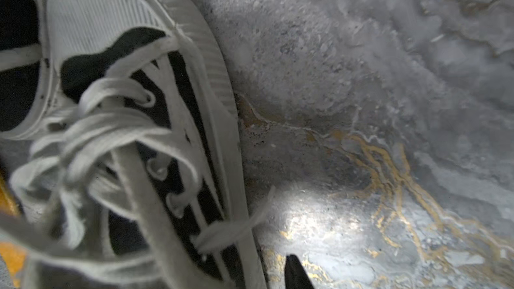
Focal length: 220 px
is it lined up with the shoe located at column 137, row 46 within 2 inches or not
no
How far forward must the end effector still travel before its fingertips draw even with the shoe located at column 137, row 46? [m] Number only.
0.049
